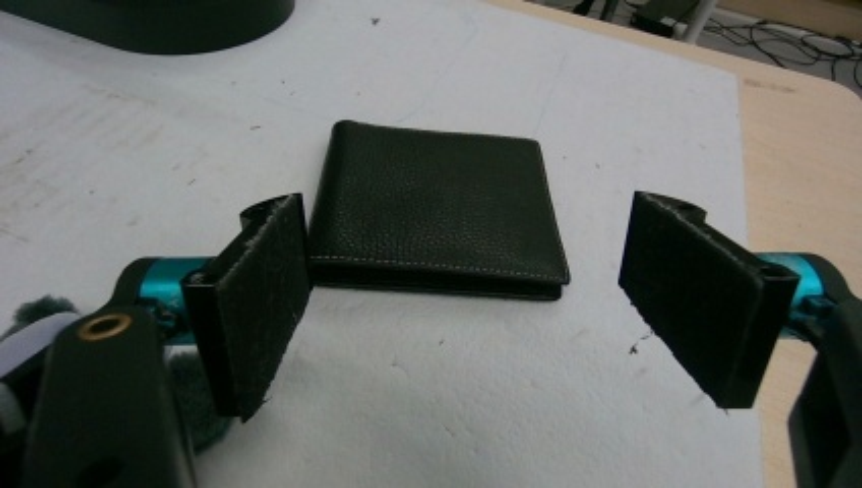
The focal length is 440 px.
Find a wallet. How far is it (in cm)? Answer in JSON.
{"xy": [436, 222], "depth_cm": 19.5}
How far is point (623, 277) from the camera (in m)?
0.111
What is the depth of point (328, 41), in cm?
31.2
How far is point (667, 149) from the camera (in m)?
0.263
